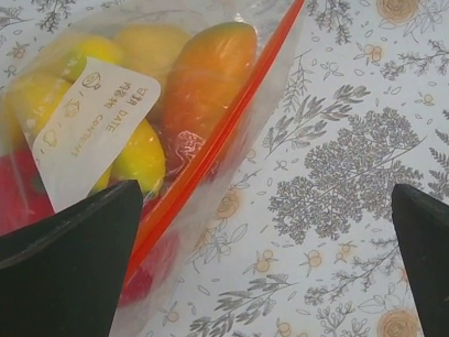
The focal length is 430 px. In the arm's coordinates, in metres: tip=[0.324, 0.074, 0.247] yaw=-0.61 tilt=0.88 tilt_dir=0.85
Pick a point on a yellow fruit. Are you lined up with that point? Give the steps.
Yellow fruit: pixel (141, 159)
Spot straight below the gripper: (234, 161)
Error right in the picture ~ -0.057 m
Error up in the picture ~ 0.008 m
Picture right, in the arm's axes = (cos(yaw), sin(yaw)) = (cos(-0.61), sin(-0.61)) = (0.820, -0.573)
Picture up, in the arm's axes = (-sin(yaw), cos(yaw)) = (0.573, 0.820)
Move = error right * picture right + error up * picture up = -0.057 * (0.820, -0.573) + 0.008 * (0.573, 0.820) = (-0.042, 0.039) m
Goal = tip + move = (0.324, 0.074) + (-0.042, 0.039) = (0.282, 0.113) m
Distance to move = sqrt((-0.042)**2 + 0.039**2) = 0.057 m
Lined up (within 0.02 m)? 0.057 >= 0.02, so no
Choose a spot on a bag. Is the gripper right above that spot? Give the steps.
Bag: pixel (156, 91)
Spot straight below the gripper: (234, 161)
Error right in the picture ~ -0.045 m
Error up in the picture ~ 0.042 m
Picture right, in the arm's axes = (cos(yaw), sin(yaw)) = (cos(-0.61), sin(-0.61)) = (0.820, -0.573)
Picture up, in the arm's axes = (-sin(yaw), cos(yaw)) = (0.573, 0.820)
Move = error right * picture right + error up * picture up = -0.045 * (0.820, -0.573) + 0.042 * (0.573, 0.820) = (-0.013, 0.060) m
Goal = tip + move = (0.324, 0.074) + (-0.013, 0.060) = (0.311, 0.134) m
Distance to move = sqrt((-0.013)**2 + 0.060**2) = 0.061 m
Lined up (within 0.02 m)? 0.061 >= 0.02, so no
